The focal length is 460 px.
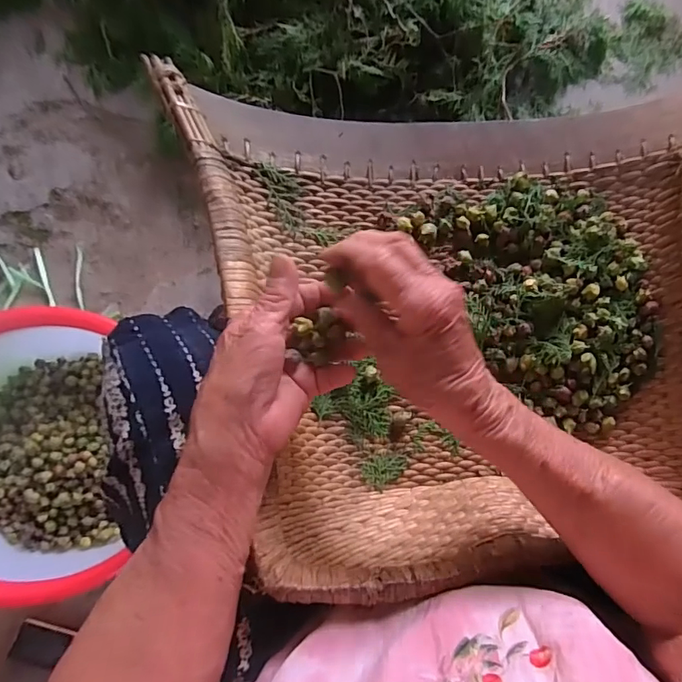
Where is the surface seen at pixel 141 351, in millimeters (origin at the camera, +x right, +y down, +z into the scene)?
(-125, 9, 327)

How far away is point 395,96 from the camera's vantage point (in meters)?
0.775

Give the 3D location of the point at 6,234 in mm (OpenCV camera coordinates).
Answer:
(-505, -160, 827)

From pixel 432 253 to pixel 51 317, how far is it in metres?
0.583

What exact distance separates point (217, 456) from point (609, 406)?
1.146 feet

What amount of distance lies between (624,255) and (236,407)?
378mm

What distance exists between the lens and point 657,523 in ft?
0.759

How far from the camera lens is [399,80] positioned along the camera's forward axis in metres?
0.766

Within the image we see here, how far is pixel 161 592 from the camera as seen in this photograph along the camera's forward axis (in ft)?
0.855

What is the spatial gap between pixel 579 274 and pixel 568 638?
312mm

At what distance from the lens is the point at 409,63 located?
76.6cm

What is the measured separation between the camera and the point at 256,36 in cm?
78.0

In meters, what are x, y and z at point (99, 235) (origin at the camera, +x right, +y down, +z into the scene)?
(-0.378, -0.166, 0.836)

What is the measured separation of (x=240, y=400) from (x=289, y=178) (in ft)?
0.841

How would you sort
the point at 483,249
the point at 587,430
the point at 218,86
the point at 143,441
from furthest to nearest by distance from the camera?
1. the point at 218,86
2. the point at 483,249
3. the point at 587,430
4. the point at 143,441

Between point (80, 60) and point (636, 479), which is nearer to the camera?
point (636, 479)

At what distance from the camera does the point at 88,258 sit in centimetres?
82.8

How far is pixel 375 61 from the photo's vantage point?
754mm

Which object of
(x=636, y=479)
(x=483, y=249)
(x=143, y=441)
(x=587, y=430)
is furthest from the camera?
(x=483, y=249)

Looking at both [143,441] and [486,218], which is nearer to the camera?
[143,441]

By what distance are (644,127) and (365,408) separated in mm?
392

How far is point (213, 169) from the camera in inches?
15.81

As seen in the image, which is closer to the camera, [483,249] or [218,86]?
[483,249]
